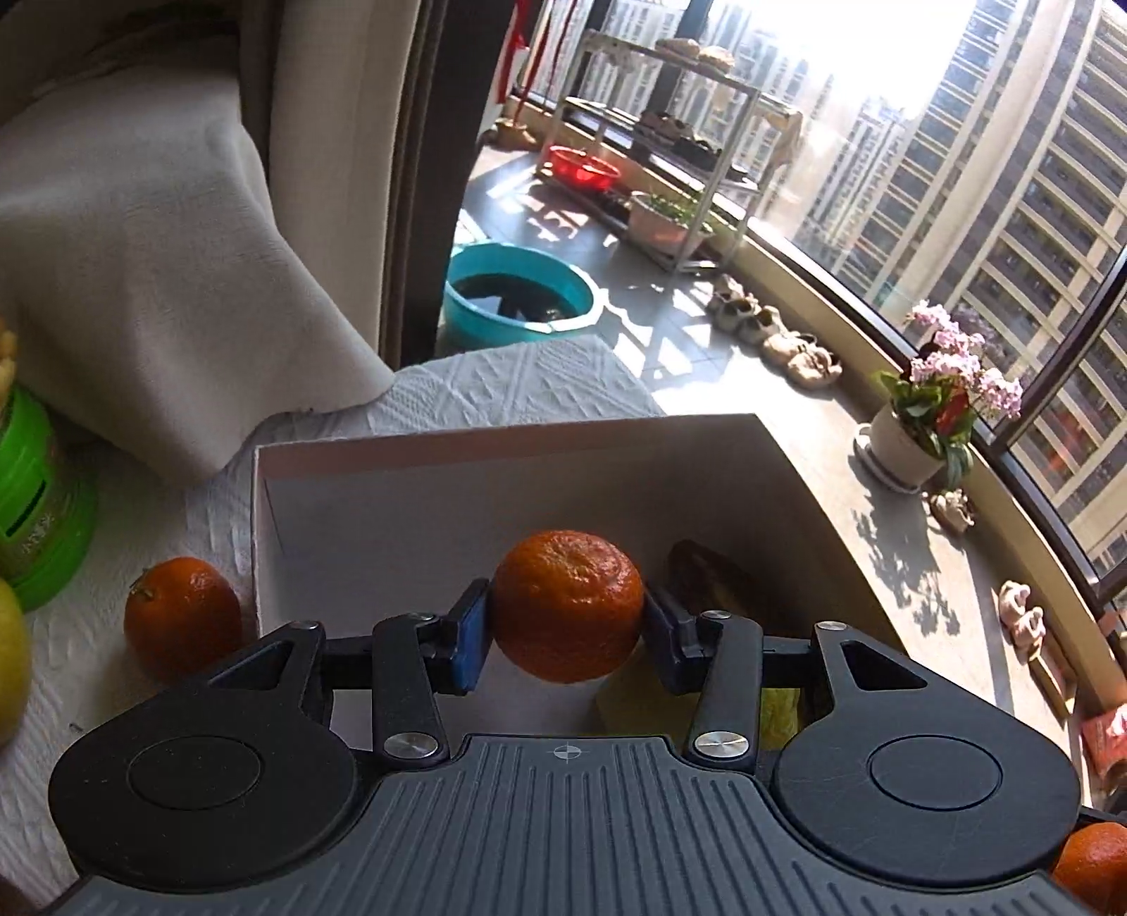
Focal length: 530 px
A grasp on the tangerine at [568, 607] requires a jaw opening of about 37 mm.
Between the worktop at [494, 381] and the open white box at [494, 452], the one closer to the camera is the open white box.
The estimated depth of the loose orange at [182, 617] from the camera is 128 mm.
